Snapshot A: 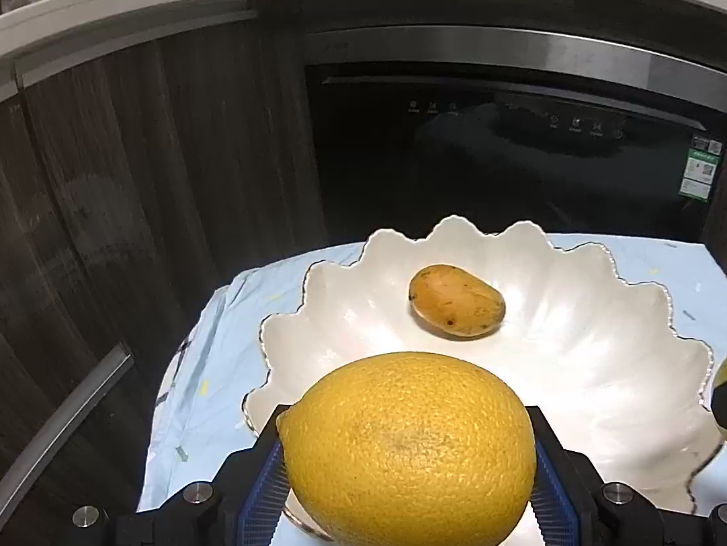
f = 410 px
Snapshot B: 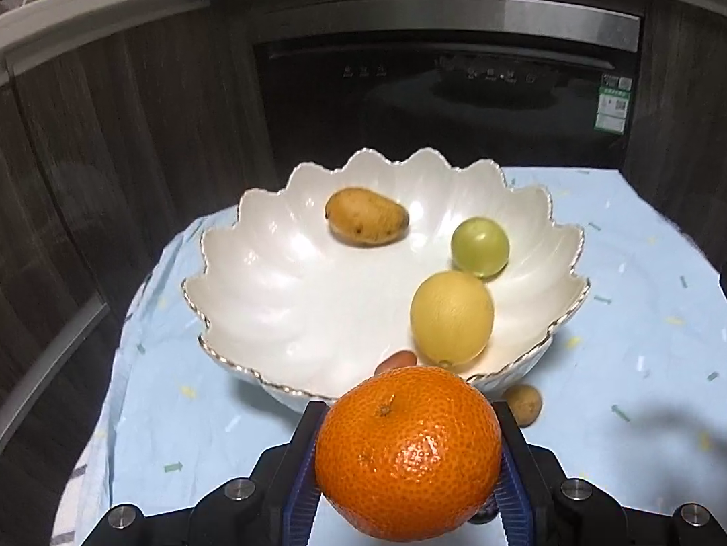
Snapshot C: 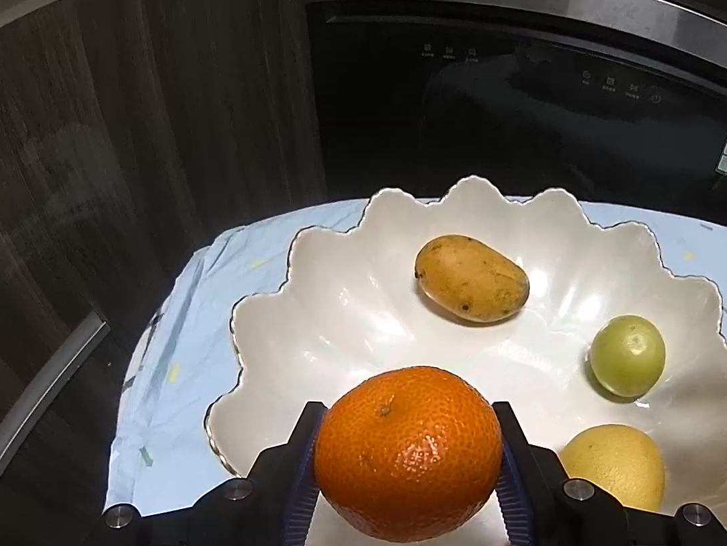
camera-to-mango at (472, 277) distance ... 9.6 inches
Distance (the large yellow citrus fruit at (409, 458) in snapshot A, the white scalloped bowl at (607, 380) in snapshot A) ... 9.8 inches
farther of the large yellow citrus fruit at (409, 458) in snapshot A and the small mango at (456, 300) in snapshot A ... the small mango
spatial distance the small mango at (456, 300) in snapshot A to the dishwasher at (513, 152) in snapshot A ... 11.9 inches
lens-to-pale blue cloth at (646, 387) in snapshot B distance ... 9.8 inches
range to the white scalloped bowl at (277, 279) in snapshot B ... 13.0 inches
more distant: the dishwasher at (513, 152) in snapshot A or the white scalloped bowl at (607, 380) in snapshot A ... the dishwasher
